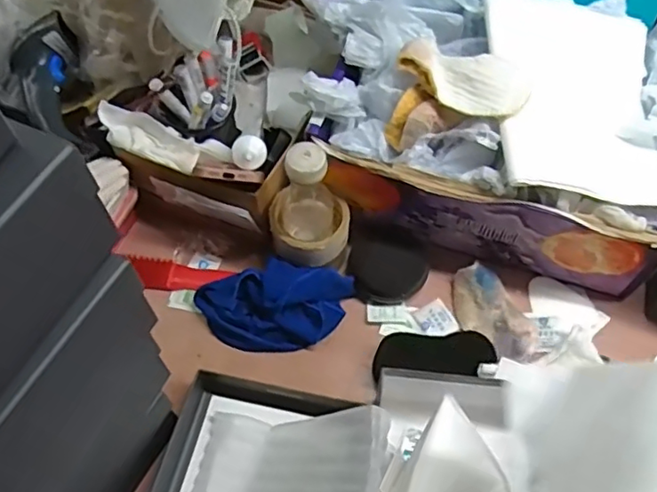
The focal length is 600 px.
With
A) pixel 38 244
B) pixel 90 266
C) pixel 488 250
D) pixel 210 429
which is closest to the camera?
pixel 38 244

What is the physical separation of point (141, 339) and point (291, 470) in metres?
0.20

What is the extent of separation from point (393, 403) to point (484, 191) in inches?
9.53

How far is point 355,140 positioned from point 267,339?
0.784 feet

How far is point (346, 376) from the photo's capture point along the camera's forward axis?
642 millimetres

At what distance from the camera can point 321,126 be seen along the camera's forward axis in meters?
0.66

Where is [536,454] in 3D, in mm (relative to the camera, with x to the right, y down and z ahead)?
(144, 144, 405)

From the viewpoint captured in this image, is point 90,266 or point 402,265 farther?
point 402,265

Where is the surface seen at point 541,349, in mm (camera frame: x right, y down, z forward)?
(237, 115, 652)

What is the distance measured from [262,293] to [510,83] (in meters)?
0.34

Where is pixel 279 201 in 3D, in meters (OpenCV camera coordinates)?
(-0.055, -0.051, 0.686)

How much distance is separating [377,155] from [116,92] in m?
0.34

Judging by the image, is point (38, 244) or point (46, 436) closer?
point (38, 244)

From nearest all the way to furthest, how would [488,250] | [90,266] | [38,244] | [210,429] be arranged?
[38,244] < [90,266] < [210,429] < [488,250]

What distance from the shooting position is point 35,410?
38.2 centimetres

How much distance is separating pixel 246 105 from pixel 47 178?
48.3 centimetres

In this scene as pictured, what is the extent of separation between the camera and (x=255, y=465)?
59.4cm

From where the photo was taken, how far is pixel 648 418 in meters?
0.36

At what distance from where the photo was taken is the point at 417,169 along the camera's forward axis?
63.0 cm

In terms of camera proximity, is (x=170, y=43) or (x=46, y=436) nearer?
(x=46, y=436)

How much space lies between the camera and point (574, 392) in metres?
0.41

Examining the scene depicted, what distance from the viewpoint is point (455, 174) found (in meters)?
0.63

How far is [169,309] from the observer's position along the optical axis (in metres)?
0.69
